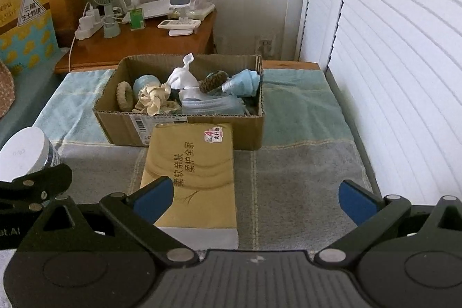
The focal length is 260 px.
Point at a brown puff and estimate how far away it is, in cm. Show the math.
Position in the image: (212, 81)
Opposite edges: (199, 87), (228, 74)
Size in pixels = sqrt((228 - 199)**2 + (87 - 74)**2) = 32 px
Actual size ~ 4.3 cm
Depth = focal length * actual size / size in pixels = 260 * 4.3 / 32 = 34.9 cm
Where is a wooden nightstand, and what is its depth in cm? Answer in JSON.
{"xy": [135, 43], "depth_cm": 68.0}
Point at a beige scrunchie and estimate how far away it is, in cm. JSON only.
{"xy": [154, 100], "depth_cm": 30.0}
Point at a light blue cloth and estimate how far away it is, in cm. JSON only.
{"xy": [243, 84], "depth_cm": 32.9}
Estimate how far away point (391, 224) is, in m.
0.067
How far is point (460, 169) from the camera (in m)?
0.170
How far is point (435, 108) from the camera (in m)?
0.211
